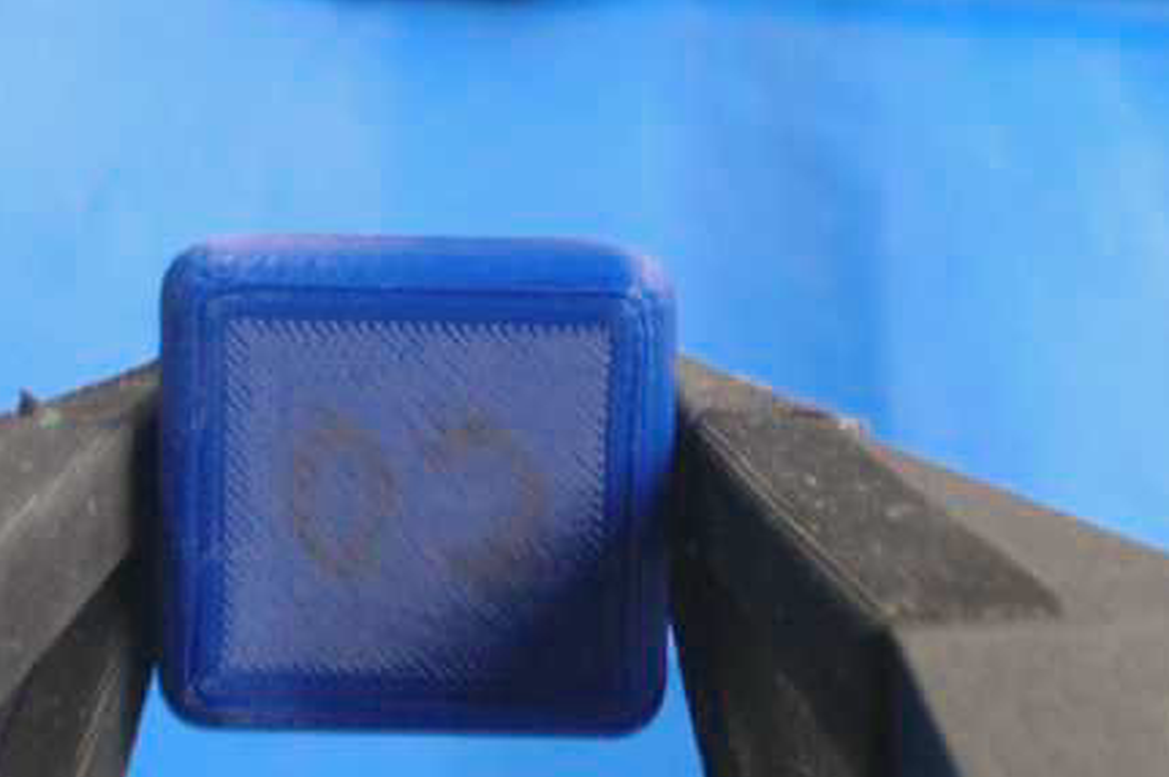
What gripper opening do I need for the block?
[1] 0.041 meters [2] 0.020 meters
[1] 0.041 meters
Checking: how far is the block from my camera right now?
[1] 0.273 meters [2] 0.038 meters [3] 0.141 meters [4] 0.073 meters
[3] 0.141 meters
